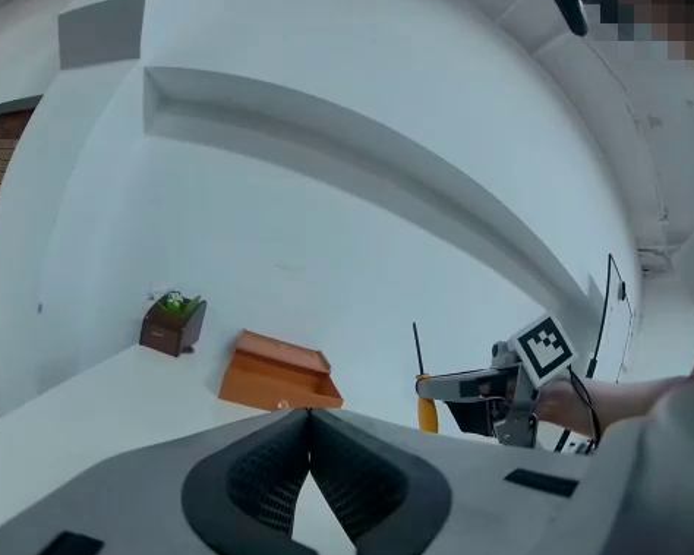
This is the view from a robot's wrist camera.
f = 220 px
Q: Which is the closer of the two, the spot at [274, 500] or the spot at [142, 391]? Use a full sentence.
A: Comparing how far the spot at [274, 500] and the spot at [142, 391] are from the camera, the nearer is the spot at [274, 500].
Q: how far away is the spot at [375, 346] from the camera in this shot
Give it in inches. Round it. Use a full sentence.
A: The estimated depth of the spot at [375, 346] from the camera is 30 inches.
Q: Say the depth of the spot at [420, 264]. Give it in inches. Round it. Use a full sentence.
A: The spot at [420, 264] lies at roughly 33 inches from the camera.
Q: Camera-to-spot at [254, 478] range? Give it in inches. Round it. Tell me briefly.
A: The spot at [254, 478] sits 2 inches from the camera.
